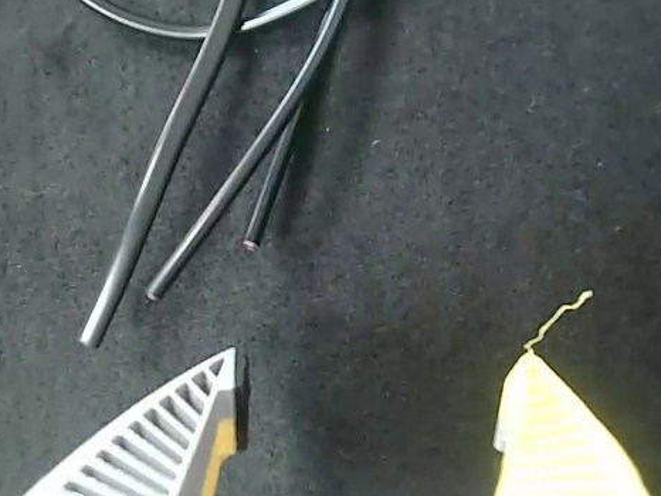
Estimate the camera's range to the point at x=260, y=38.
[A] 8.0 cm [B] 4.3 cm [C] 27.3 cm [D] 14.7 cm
D
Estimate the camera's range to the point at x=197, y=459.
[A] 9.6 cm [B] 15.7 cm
A
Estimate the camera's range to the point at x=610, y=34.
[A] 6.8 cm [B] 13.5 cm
B
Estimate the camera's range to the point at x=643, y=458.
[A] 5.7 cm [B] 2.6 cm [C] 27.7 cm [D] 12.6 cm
D
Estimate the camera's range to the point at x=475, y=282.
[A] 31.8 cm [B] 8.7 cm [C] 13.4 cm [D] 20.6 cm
C
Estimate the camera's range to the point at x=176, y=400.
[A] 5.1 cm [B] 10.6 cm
B
